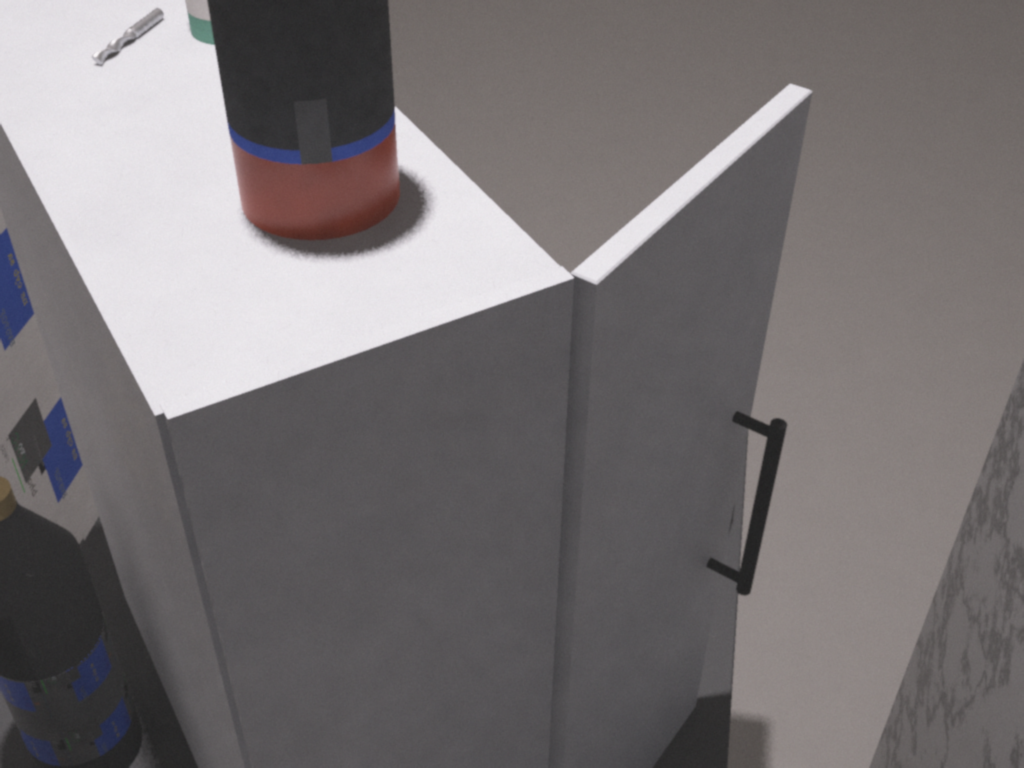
What's the depth of the spot at x=533, y=670 in this frame? -> 71.4 cm
What's the depth of the spot at x=294, y=359 in this frame? -> 49.0 cm
What's the depth of the spot at x=220, y=277 in this frame? -> 53.2 cm
What's the depth of the spot at x=131, y=669 in this frame? -> 108.3 cm
What's the depth of the spot at x=874, y=311 in this frame? -> 289.0 cm
What's the depth of the spot at x=998, y=241 in this frame? -> 311.4 cm
depth of the spot at x=992, y=546 -> 125.2 cm
